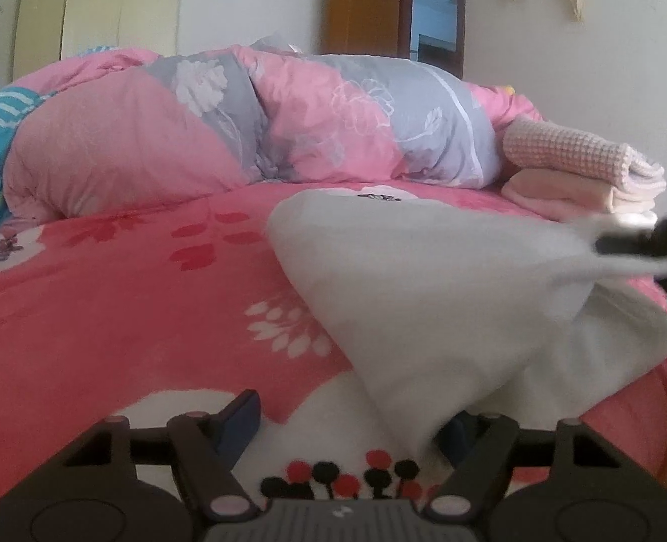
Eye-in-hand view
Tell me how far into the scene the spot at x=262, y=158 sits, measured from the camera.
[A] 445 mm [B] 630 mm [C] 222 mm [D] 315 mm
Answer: B
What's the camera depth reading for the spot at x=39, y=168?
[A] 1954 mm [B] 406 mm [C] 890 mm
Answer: B
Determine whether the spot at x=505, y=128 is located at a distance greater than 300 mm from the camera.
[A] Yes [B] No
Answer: A
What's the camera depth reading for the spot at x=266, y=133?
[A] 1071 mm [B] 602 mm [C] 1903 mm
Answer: B
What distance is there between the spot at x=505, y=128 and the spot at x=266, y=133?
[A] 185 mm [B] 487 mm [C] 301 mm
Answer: B
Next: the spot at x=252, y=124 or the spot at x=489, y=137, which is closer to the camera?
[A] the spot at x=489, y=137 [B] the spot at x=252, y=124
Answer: B
